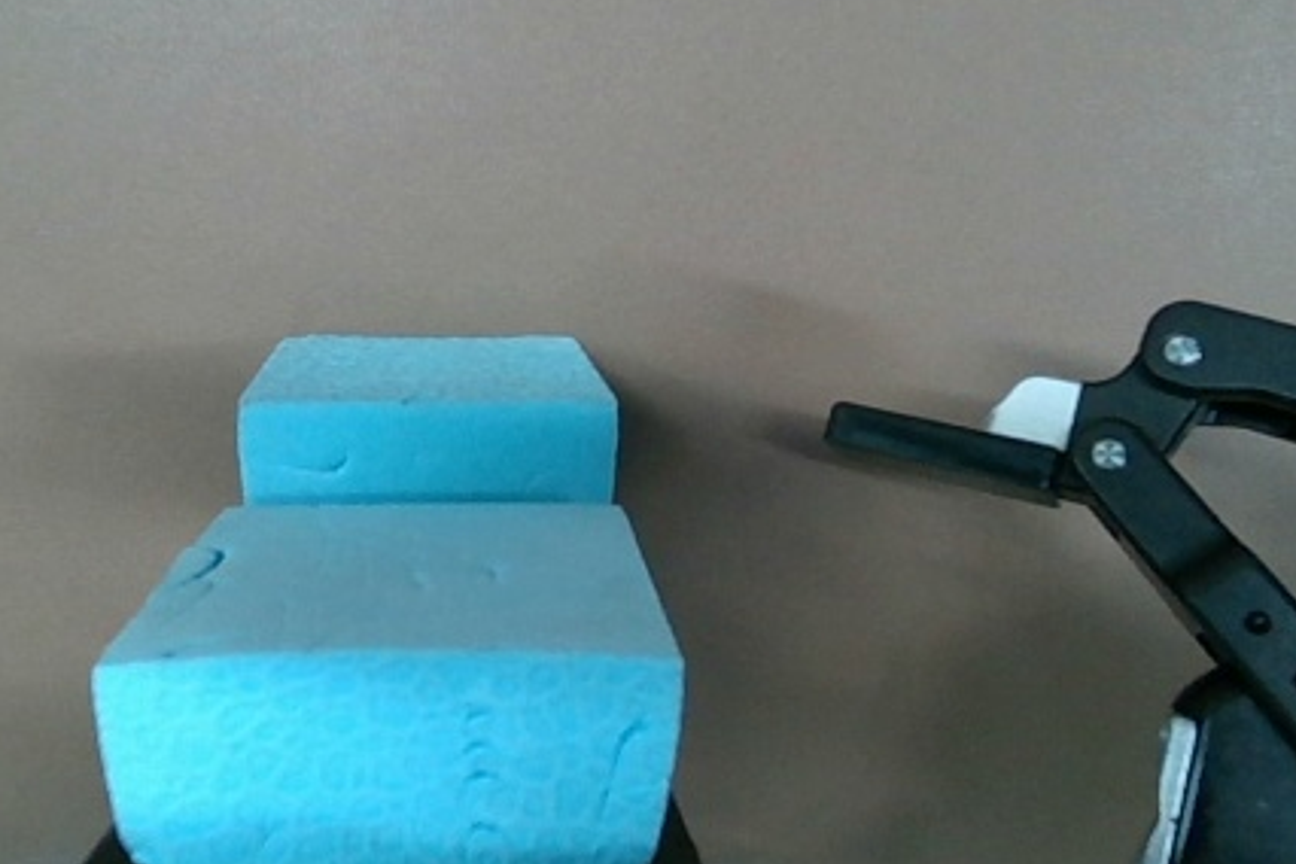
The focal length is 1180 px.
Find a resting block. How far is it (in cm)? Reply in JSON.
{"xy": [351, 418], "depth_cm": 17.6}
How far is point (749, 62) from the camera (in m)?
0.231
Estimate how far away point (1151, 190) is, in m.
0.241
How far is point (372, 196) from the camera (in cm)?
23.2
